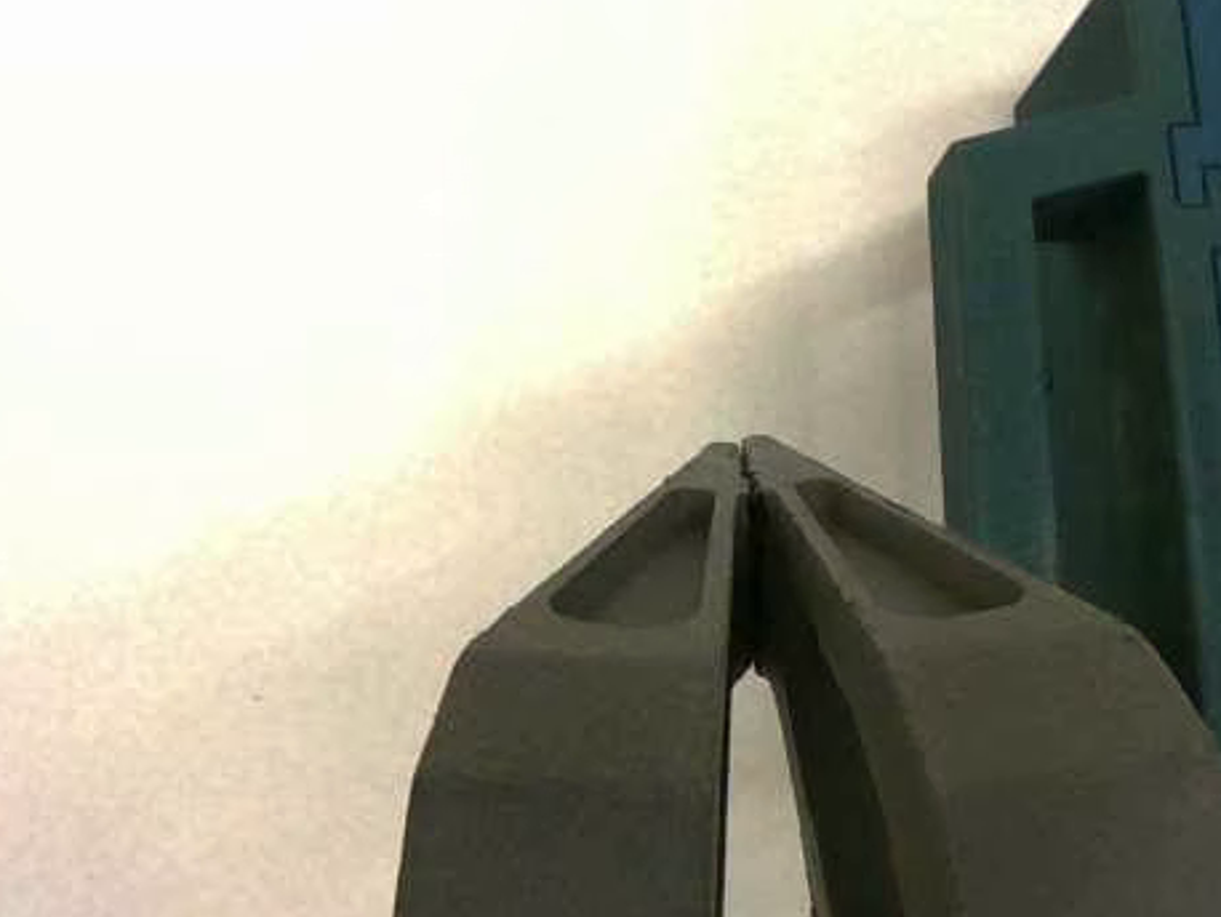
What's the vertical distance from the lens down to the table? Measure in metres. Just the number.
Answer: 0.282
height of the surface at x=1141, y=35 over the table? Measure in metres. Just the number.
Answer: 0.085
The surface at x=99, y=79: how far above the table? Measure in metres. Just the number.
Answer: 0.000
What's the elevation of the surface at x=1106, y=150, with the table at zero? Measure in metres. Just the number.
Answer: 0.085
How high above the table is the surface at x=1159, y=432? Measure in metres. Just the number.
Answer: 0.082
